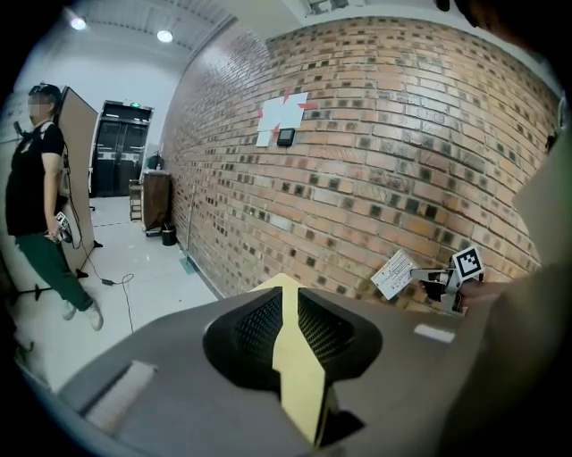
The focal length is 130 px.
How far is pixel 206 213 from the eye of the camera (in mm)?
1113

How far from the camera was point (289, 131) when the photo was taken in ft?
1.911

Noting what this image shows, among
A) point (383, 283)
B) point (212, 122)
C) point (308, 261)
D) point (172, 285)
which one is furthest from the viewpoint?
point (172, 285)

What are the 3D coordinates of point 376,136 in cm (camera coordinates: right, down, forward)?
(33.7, -33.8, 39.9)

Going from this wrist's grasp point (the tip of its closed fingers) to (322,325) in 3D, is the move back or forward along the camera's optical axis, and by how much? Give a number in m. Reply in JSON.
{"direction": "back", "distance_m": 0.036}

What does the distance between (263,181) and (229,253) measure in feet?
2.007

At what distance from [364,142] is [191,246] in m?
1.871

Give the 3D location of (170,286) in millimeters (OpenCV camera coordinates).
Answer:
(-1255, 656, 1097)

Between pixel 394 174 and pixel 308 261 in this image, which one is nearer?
pixel 394 174

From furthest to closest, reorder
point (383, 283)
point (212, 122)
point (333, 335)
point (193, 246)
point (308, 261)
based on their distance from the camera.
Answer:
point (193, 246) > point (212, 122) > point (308, 261) > point (383, 283) > point (333, 335)

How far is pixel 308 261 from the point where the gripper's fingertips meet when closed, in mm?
527

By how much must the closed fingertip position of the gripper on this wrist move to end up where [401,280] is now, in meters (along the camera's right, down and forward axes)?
(0.330, 0.113, 0.202)

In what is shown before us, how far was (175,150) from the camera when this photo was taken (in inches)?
67.84

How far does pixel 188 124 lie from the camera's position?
1.400 metres

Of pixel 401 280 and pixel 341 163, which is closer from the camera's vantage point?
pixel 401 280

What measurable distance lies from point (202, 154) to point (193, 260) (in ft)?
4.026

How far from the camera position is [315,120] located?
20.40 inches

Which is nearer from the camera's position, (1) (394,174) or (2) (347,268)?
(1) (394,174)

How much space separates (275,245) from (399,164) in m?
0.659

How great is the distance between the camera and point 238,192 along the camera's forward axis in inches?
33.03

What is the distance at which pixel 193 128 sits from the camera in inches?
49.90

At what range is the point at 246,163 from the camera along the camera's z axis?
0.776m

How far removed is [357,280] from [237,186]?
2.828 feet

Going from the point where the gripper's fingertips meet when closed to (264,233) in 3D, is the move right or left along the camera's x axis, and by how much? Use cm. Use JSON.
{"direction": "left", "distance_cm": 13.4}

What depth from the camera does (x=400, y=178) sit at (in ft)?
1.247

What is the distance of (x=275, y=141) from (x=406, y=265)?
2.528 feet

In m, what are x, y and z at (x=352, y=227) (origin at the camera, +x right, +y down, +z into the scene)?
(0.253, 0.008, 0.495)
